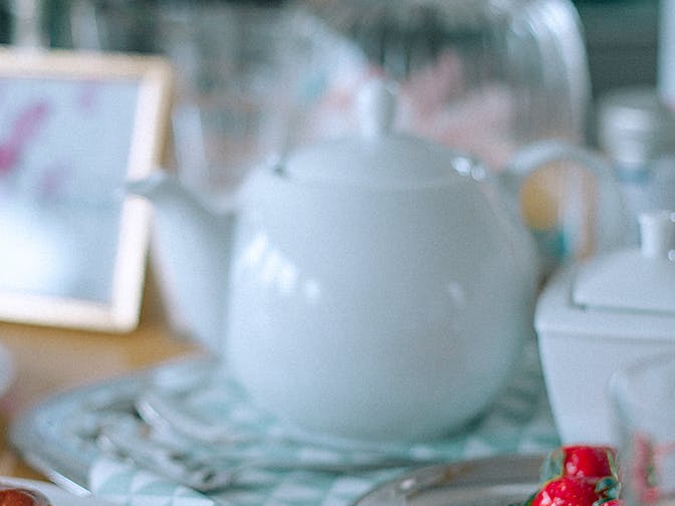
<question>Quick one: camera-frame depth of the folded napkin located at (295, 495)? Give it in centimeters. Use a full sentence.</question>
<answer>In this image, the depth of the folded napkin located at (295, 495) is roughly 87.4 centimeters.</answer>
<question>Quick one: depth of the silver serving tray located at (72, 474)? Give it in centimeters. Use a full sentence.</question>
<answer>In this image, the depth of the silver serving tray located at (72, 474) is roughly 88.5 centimeters.</answer>
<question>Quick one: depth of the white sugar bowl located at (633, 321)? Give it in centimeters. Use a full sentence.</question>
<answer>In this image, the depth of the white sugar bowl located at (633, 321) is roughly 85.4 centimeters.</answer>
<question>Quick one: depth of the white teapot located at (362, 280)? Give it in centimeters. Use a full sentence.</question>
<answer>In this image, the depth of the white teapot located at (362, 280) is roughly 88.0 centimeters.</answer>
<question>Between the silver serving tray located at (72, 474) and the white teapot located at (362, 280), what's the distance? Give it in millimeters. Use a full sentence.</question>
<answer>Between the silver serving tray located at (72, 474) and the white teapot located at (362, 280), the distance is 164 millimeters.</answer>
